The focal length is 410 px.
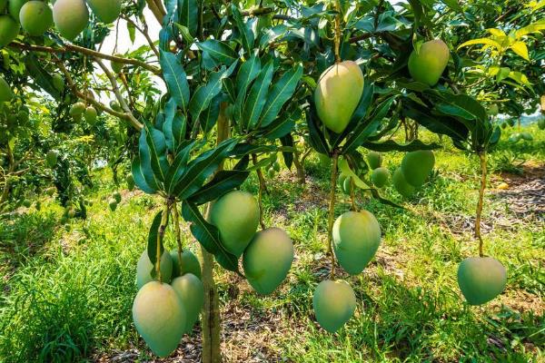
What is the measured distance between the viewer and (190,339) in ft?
6.79

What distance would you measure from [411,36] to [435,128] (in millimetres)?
189

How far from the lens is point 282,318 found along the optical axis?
220 cm

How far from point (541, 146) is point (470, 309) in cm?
347

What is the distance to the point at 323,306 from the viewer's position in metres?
0.79

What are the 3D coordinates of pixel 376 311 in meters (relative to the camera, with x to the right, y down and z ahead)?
(0.55, 0.69, 2.18)

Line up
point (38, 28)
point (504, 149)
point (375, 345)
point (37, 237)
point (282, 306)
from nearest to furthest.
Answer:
point (38, 28)
point (375, 345)
point (282, 306)
point (37, 237)
point (504, 149)

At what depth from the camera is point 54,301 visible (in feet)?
7.24

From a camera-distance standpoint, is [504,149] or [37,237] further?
[504,149]

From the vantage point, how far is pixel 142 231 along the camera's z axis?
3.40m

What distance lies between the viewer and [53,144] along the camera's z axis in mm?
2814

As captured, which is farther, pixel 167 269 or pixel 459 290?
pixel 459 290

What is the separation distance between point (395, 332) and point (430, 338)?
0.16 meters

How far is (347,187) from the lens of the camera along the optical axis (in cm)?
108

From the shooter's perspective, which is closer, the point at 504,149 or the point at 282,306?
the point at 282,306

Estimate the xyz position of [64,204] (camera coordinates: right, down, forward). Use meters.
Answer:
(-1.25, 0.14, 2.47)

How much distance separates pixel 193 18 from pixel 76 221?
3.35 m

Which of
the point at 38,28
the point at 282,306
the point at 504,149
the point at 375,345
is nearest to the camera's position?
the point at 38,28

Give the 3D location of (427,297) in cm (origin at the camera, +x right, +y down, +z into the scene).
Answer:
(80, 60, 213)

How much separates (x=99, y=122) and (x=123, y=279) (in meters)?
2.06

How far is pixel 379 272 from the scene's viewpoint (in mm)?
2434

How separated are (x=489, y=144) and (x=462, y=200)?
2780 millimetres

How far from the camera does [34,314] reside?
6.89 ft
